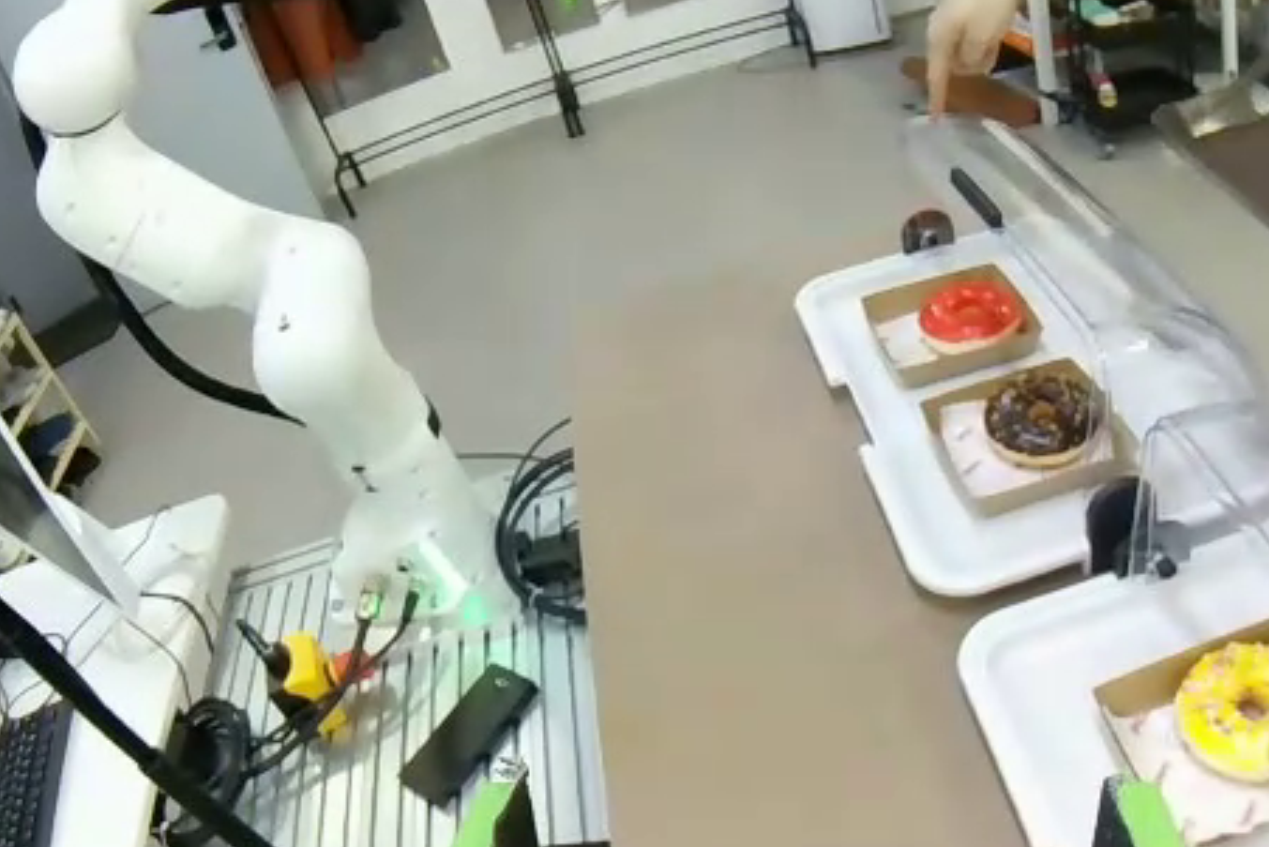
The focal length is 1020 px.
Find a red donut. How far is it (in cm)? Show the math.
Location: (966, 316)
Edge pixels: (921, 331), (1015, 299)
Apparent size = sqrt((1015 - 921)**2 + (331 - 299)**2) = 99 px
True size ~ 9.4 cm
Depth = focal length * true size / apparent size = 1020 * 9.4 / 99 = 96.8 cm
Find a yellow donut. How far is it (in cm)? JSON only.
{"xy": [1247, 702], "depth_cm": 59.0}
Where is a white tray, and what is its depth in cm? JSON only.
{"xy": [960, 552], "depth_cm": 74.6}
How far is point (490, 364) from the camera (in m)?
2.77
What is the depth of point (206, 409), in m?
3.14
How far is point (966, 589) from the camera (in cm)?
70.4
